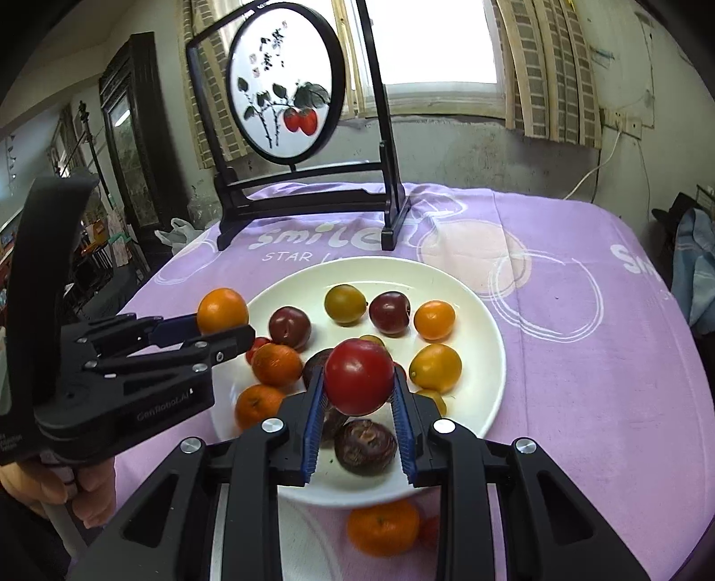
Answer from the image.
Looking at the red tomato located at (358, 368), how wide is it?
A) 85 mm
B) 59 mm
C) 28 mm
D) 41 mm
C
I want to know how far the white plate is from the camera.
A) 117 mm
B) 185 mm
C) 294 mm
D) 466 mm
B
